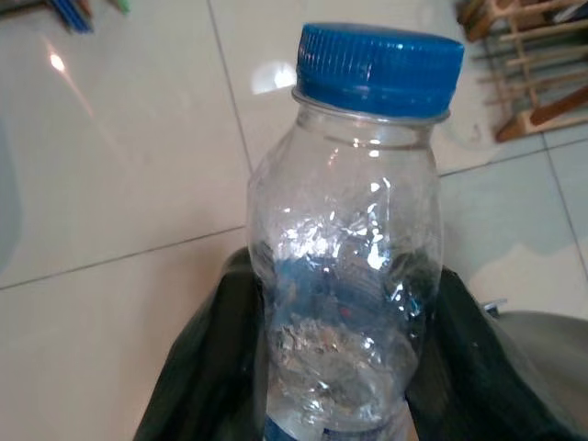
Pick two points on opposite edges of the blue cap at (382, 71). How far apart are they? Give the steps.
Actual size ≈ 2.9 cm
Endpoints: (297, 58), (456, 83)
Apparent size = √((456 − 297)² + (83 − 58)²) = 161 px
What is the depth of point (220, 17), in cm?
69.3
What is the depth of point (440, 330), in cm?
6.8
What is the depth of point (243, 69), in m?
0.69
